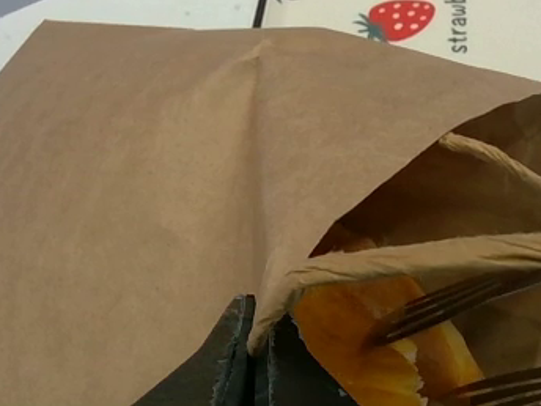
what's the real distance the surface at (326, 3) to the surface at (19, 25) ~0.276 m
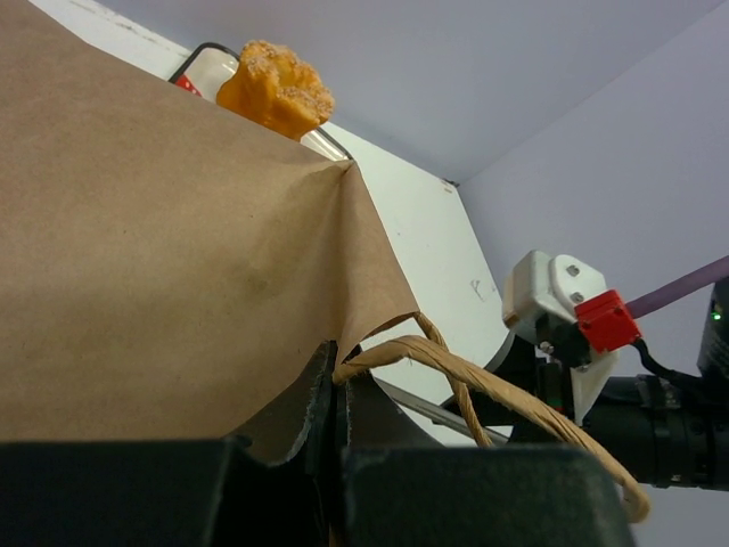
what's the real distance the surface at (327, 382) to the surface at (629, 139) ~0.883 m
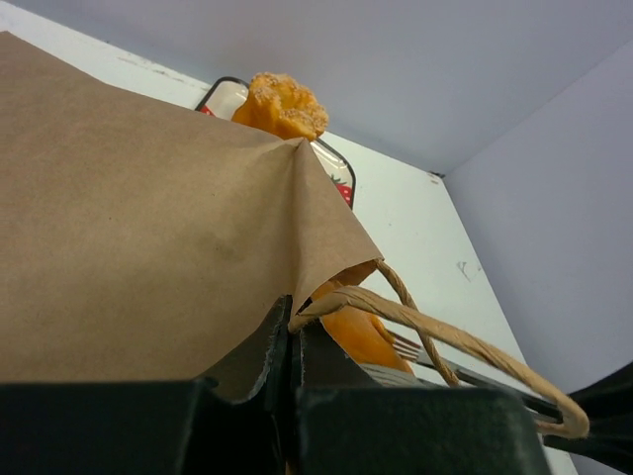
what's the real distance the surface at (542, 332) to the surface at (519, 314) ~0.054 m
